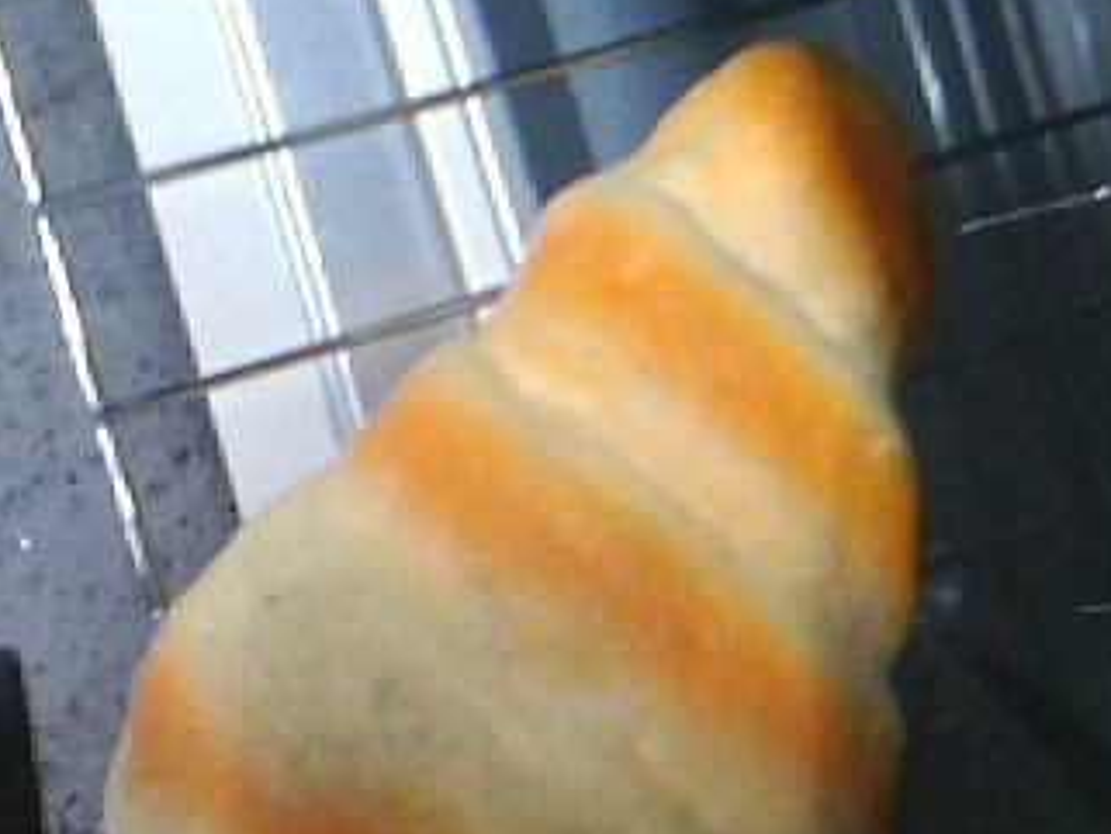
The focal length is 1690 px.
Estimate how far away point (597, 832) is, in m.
0.14
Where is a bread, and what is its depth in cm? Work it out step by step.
Pixel: (503, 794)
Opposite edges: (180, 598), (906, 625)
Apparent size = √((906 - 180)² + (625 - 598)²) = 727 px
Physical size ≈ 6.6 cm
Distance from the camera = focal length · physical size / apparent size = 1690 · 6.6 / 727 = 15.3 cm
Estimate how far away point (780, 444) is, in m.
0.15
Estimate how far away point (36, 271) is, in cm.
24.6
